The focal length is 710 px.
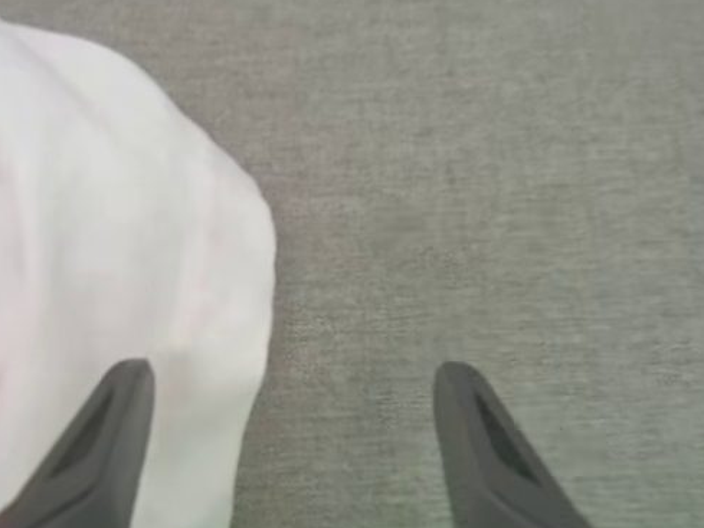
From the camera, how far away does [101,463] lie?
0.262 feet

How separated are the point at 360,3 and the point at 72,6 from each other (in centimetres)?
8.3

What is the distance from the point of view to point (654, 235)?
0.168 metres

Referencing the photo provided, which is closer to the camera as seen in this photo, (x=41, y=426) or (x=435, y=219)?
(x=41, y=426)

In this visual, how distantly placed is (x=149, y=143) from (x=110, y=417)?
0.196 ft

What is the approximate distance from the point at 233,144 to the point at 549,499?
0.401 feet

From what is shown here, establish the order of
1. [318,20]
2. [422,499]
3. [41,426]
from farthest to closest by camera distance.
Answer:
1. [318,20]
2. [422,499]
3. [41,426]

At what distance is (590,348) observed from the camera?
0.154 m

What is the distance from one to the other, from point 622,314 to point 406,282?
0.047 meters

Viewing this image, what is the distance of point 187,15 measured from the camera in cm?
20.3

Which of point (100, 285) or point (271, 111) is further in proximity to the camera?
point (271, 111)

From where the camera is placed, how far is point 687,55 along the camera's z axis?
0.196m

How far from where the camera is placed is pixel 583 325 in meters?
0.157

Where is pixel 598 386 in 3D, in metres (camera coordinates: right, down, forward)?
(0.051, 0.025, 0.151)

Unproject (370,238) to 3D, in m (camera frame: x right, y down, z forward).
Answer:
(0.004, -0.006, 0.166)

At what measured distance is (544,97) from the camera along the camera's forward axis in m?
0.188

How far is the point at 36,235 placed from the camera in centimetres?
11.2

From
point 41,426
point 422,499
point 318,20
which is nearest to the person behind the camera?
point 41,426

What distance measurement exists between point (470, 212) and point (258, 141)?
0.055 meters

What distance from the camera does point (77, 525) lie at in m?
0.074

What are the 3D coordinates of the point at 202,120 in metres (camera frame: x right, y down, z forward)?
(-0.038, -0.037, 0.182)

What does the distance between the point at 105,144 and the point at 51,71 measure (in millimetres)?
21
